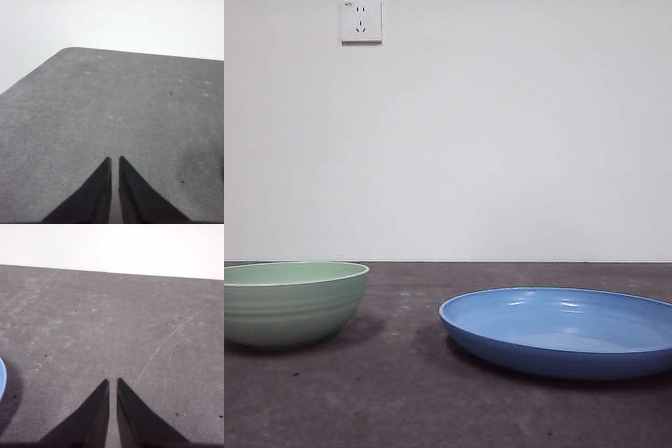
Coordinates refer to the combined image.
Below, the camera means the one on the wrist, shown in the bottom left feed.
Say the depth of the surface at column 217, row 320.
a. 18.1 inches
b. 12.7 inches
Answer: a. 18.1 inches
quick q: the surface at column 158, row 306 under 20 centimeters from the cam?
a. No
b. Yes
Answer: a. No
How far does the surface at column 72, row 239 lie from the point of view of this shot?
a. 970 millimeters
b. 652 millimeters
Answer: b. 652 millimeters
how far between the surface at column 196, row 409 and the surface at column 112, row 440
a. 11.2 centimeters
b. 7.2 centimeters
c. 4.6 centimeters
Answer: a. 11.2 centimeters
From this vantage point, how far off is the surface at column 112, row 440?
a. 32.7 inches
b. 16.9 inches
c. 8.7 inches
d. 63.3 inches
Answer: c. 8.7 inches
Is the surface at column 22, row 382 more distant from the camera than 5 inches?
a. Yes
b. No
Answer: a. Yes
